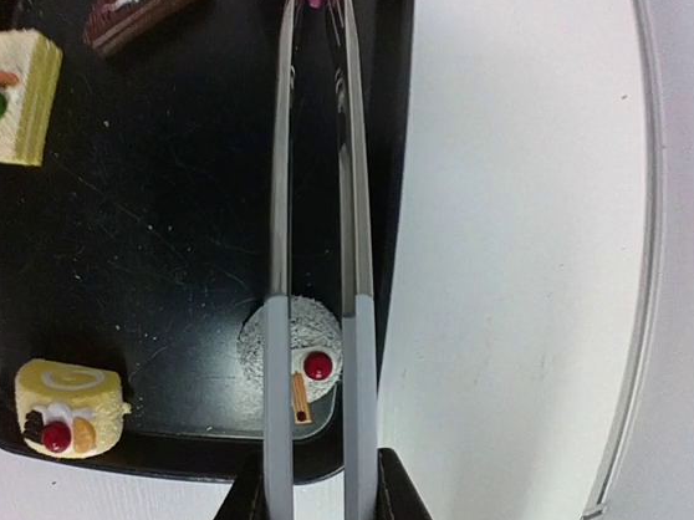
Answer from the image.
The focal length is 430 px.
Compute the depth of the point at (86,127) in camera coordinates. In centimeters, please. around 18.7 cm
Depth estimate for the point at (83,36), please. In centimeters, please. around 18.0 cm
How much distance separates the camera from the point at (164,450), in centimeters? around 20.6 cm
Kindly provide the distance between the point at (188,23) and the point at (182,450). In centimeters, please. around 23.3 cm
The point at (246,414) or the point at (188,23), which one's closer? the point at (188,23)
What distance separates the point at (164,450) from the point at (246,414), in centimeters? around 5.2 cm
